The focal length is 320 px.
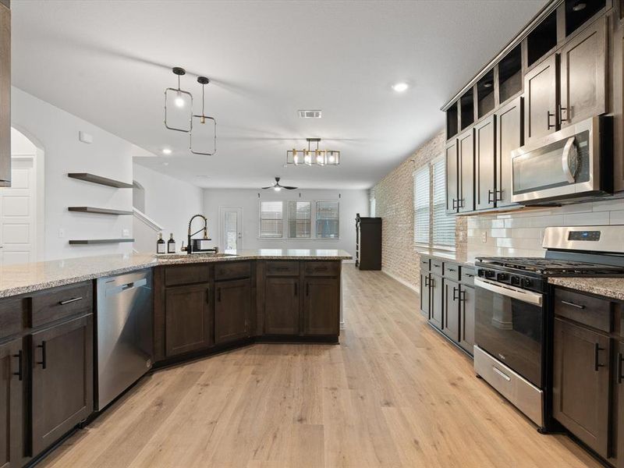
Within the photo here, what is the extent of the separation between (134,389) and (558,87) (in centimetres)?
375

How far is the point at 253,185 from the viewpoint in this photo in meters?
10.6

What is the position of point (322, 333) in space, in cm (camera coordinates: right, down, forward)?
(11, 105, 336)

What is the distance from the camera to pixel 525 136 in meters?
2.52

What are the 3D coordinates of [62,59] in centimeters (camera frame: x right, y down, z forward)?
(-227, -159, 289)

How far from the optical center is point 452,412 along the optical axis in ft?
6.98

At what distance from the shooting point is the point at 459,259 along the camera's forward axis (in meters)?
3.54

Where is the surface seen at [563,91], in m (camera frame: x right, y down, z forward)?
(1.68, -0.95, 2.12)

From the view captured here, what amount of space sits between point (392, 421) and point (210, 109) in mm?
3854

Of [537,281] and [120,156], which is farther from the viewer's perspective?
[120,156]

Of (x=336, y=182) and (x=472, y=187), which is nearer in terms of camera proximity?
(x=472, y=187)

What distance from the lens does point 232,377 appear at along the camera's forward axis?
8.56 feet

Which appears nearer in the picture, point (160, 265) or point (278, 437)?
point (278, 437)

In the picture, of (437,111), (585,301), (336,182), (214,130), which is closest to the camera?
(585,301)

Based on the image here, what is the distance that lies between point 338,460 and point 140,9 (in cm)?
311

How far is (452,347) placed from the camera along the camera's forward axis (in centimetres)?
332

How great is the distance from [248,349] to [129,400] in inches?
47.0

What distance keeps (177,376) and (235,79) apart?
2825 mm

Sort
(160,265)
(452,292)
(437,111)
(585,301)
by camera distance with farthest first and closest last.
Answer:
(437,111) → (452,292) → (160,265) → (585,301)

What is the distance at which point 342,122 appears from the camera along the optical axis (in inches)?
174

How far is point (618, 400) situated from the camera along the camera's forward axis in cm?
145

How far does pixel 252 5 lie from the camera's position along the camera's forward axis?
218 centimetres

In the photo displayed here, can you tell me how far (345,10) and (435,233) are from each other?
4.05 meters
